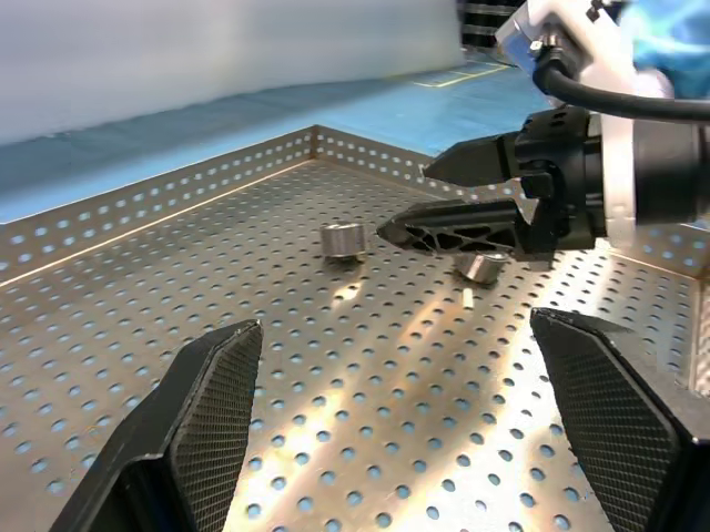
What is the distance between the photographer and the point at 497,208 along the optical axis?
0.663 ft

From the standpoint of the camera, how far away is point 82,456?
0.193 m

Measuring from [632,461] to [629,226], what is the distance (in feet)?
0.438

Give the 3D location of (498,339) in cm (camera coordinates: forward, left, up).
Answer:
(26.8, -8.7, -4.0)

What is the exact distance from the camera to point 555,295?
1.007 feet

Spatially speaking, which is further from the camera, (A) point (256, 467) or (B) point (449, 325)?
(B) point (449, 325)

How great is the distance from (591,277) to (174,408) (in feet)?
1.090

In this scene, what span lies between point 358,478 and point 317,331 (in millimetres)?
96

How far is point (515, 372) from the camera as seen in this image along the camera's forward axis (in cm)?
24.4

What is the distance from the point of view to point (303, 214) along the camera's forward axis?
0.391 meters

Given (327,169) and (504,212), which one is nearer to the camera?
(504,212)

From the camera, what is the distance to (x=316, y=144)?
49.3 centimetres

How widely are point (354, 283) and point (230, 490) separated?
0.230 metres

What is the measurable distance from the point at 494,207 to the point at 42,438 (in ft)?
0.772

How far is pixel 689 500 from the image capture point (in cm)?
6.1

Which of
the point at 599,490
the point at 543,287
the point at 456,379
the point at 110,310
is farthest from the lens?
the point at 543,287

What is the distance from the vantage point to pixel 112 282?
29.9cm

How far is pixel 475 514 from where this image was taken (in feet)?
0.590

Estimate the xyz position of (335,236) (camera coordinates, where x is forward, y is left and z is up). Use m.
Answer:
(0.316, 0.015, 0.028)

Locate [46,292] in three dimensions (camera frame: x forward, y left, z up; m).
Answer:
(0.286, 0.206, -0.011)

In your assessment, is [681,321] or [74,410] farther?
[681,321]

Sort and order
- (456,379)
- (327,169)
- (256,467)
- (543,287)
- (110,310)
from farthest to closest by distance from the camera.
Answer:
(327,169)
(543,287)
(110,310)
(456,379)
(256,467)

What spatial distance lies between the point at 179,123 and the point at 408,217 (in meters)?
0.480
